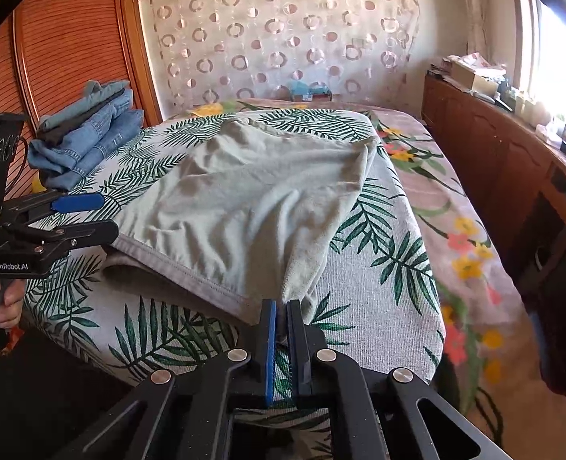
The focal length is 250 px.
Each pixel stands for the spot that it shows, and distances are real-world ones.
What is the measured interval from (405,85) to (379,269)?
2177 millimetres

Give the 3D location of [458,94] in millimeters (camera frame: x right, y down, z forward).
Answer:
(1164, -926, 1159)

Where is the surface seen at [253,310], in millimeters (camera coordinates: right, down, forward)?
(-16, 44, 131)

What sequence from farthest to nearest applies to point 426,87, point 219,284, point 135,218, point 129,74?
point 426,87, point 129,74, point 135,218, point 219,284

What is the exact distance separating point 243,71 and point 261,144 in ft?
6.567

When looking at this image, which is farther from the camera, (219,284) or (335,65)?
(335,65)

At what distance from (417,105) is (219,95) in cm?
177.0

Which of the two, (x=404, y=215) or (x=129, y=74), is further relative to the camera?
(x=129, y=74)

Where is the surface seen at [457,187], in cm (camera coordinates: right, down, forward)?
(61.3, -16.1, 70.7)

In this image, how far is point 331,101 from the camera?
181.5 cm

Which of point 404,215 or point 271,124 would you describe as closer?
point 404,215

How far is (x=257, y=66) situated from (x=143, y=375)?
2.225 metres

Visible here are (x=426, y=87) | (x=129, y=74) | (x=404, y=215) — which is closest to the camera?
(x=404, y=215)

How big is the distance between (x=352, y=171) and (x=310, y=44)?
78.94 inches

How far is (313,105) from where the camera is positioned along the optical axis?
4.342ft

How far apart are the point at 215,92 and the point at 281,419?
2.385 meters

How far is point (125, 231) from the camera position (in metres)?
0.170

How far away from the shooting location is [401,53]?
57.89 inches

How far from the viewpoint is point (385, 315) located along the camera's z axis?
0.459 ft

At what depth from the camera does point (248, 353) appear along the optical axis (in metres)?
0.079

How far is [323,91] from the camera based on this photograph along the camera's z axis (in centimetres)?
178.2

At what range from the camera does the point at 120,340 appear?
13.5 cm

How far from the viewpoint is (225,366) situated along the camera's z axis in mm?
70
